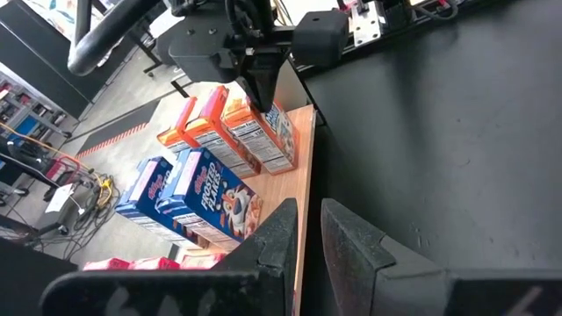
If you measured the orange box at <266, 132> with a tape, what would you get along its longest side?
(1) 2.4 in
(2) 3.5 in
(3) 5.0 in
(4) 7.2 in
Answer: (3) 5.0 in
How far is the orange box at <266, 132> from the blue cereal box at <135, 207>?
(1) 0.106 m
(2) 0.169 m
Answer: (2) 0.169 m
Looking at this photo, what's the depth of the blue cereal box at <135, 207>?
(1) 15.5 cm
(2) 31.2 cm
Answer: (2) 31.2 cm
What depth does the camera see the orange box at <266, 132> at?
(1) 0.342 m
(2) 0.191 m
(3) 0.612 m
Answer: (1) 0.342 m
